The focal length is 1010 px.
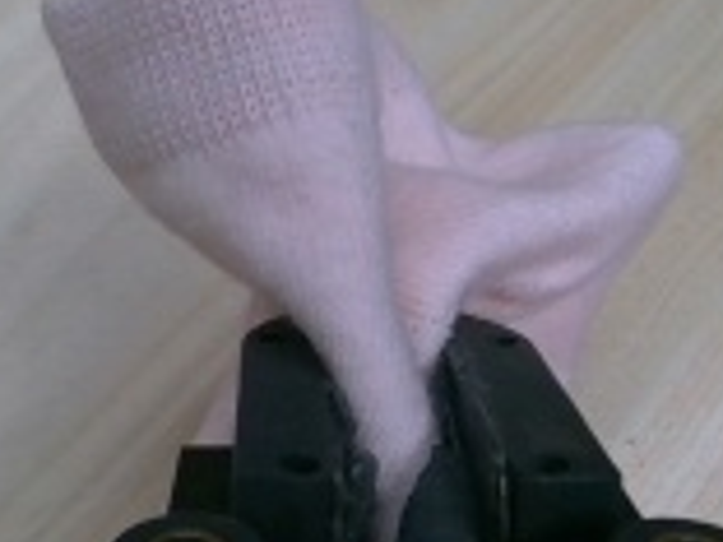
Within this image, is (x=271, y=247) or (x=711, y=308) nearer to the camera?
(x=271, y=247)

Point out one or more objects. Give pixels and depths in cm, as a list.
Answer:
- sock (331, 187): 9.4 cm

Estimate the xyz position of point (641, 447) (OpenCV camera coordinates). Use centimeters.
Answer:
(4.6, 2.9, 16.7)

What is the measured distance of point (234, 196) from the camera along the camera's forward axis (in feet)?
0.304

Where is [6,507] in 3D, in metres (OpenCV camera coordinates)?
(-0.052, 0.035, 0.142)

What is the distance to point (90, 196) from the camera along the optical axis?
0.532ft

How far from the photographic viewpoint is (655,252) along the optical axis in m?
0.181

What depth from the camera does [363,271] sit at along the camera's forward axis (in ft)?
0.306

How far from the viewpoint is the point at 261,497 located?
7.8 cm

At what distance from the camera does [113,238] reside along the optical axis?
6.33 inches

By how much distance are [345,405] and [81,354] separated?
7.5 cm

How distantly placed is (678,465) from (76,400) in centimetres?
9.8

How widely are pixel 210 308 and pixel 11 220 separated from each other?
0.035 m

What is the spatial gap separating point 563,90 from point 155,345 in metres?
0.088

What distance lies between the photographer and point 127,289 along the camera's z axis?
0.158 meters

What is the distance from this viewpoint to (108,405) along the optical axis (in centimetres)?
15.1
